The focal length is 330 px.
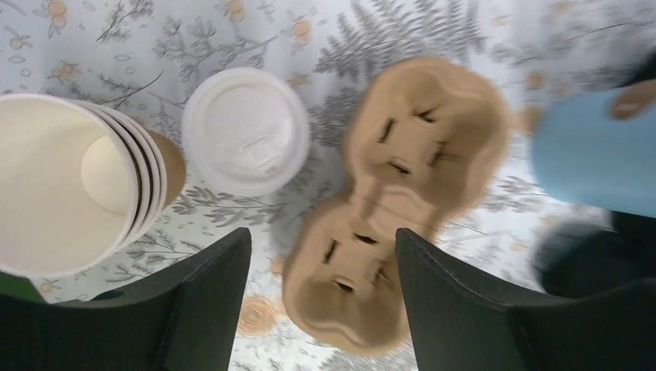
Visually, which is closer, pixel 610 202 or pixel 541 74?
pixel 610 202

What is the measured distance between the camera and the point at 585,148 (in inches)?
10.43

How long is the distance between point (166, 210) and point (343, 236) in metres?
0.16

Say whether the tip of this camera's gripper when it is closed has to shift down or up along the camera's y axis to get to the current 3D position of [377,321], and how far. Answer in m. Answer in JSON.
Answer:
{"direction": "down", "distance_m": 0.085}

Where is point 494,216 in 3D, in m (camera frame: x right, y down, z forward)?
(0.161, 0.026, 0.324)

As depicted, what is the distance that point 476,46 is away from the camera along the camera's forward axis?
0.994ft

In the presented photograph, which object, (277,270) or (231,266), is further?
(277,270)

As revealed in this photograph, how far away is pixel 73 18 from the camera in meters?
0.27

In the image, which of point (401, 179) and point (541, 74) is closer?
point (401, 179)

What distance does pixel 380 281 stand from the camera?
27.3 centimetres

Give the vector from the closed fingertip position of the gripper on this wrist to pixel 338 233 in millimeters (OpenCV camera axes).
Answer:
(9, 16, 117)

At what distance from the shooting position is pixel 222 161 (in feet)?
0.81

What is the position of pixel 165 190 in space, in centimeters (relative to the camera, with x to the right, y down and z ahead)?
(-10.6, 0.1, 21.4)

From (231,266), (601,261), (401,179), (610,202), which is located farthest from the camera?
(601,261)

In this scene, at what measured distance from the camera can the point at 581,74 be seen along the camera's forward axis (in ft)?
1.04

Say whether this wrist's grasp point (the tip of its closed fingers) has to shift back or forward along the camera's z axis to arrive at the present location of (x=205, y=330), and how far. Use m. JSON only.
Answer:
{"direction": "back", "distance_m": 0.056}

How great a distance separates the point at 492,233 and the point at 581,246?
82 millimetres

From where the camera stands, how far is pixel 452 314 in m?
0.08

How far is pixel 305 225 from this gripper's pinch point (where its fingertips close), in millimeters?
94

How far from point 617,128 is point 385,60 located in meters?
0.18

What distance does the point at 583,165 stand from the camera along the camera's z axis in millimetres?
270

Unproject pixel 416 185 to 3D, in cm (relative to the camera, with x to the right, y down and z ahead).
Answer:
(6.9, -0.3, 26.3)

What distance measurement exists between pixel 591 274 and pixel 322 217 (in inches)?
10.16

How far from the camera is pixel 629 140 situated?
22.9 cm

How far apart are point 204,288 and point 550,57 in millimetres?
362

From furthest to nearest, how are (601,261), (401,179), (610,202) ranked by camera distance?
1. (601,261)
2. (610,202)
3. (401,179)

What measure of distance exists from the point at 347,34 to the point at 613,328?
0.960 ft
